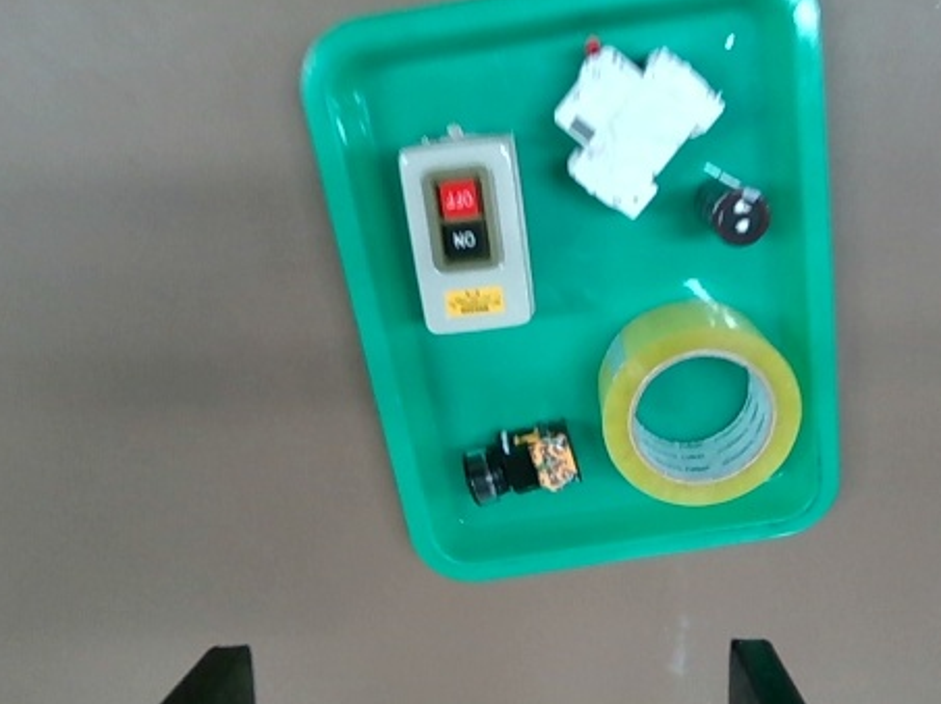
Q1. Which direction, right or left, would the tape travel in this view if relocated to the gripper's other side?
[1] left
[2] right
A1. [1] left

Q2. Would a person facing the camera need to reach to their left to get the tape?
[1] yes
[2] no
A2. [1] yes

